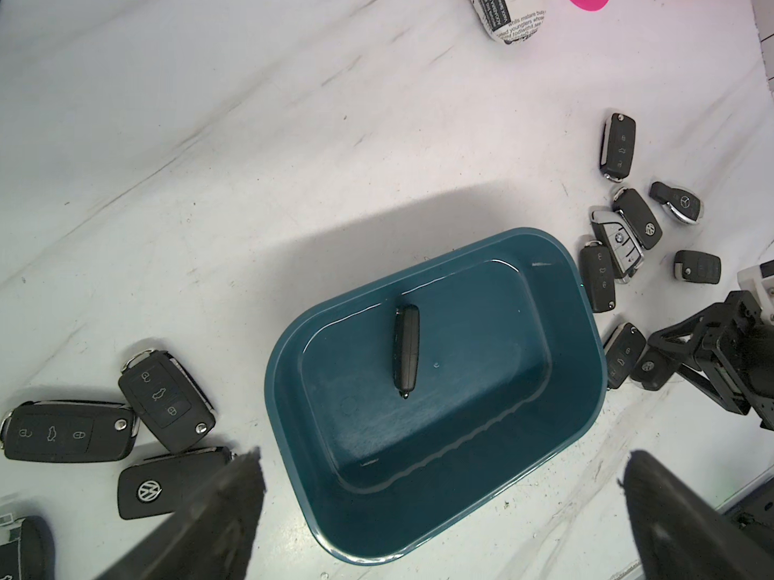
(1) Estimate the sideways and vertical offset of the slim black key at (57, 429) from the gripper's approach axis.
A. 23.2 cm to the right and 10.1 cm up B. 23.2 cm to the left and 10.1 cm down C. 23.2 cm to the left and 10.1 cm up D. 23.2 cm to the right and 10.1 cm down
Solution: B
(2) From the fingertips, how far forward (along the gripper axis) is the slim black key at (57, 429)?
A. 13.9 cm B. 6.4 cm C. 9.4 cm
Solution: C
